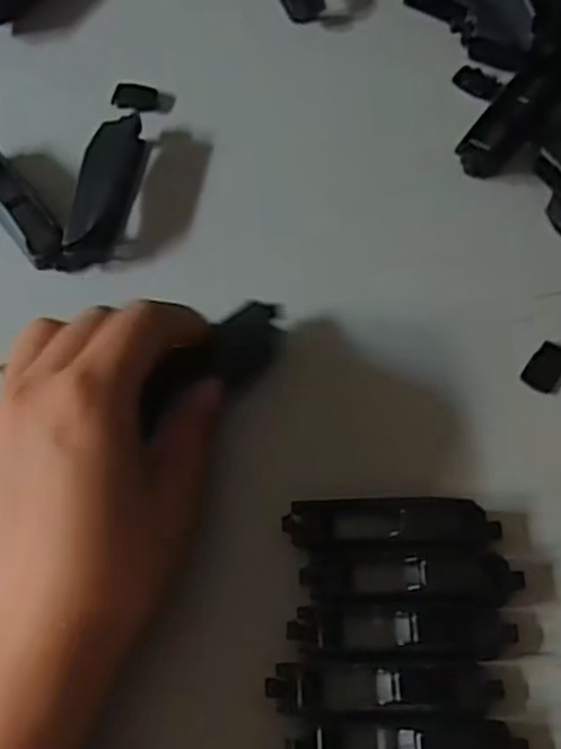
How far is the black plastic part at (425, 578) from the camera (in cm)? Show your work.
Edge pixels: (299, 578), (524, 578)
Physical span ≈ 7.8 cm
Span in pixels = 524 − 299 = 225 px
Focal length ≈ 770 px
Distance from the camera = focal length × physical span / span in pixels = 770 × 7.8 / 225 = 26.7 cm
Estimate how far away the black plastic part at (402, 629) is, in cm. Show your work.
Edge pixels: (286, 626), (518, 634)
Physical span ≈ 7.8 cm
Span in pixels = √((518 − 286)² + (634 − 626)²) = 232 px
Distance from the camera = focal length × physical span / span in pixels = 770 × 7.8 / 232 = 25.9 cm
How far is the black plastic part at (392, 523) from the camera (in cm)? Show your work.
Edge pixels: (281, 524), (498, 522)
Physical span ≈ 7.7 cm
Span in pixels = √((498 − 281)² + (524 − 522)²) = 217 px
Distance from the camera = focal length × physical span / span in pixels = 770 × 7.7 / 217 = 27.3 cm
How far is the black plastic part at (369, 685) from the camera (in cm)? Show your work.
Edge pixels: (264, 688), (503, 688)
Physical span ≈ 7.8 cm
Span in pixels = 503 − 264 = 239 px
Distance from the camera = focal length × physical span / span in pixels = 770 × 7.8 / 239 = 25.1 cm
